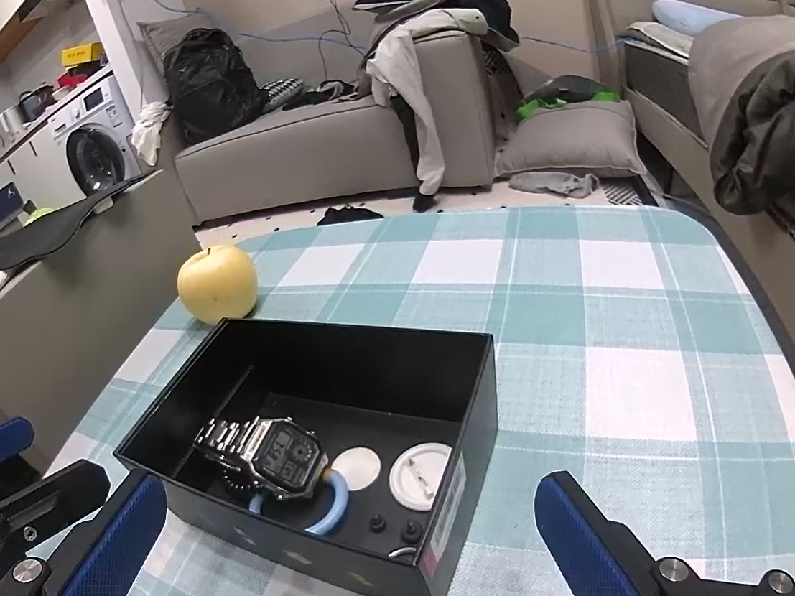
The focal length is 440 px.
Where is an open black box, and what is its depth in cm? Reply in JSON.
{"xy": [412, 574], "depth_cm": 13.7}
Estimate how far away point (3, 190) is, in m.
1.127
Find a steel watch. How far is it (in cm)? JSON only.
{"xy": [268, 455], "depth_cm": 22.4}
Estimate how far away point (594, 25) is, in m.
1.203
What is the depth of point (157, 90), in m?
1.617
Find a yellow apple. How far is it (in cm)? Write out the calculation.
Location: (218, 283)
Endpoints: (177, 293), (257, 275)
Apparent size = √((257 - 177)² + (293 - 275)²) = 82 px
True size ≈ 7.5 cm
Depth = focal length × true size / apparent size = 440 × 7.5 / 82 = 40.2 cm
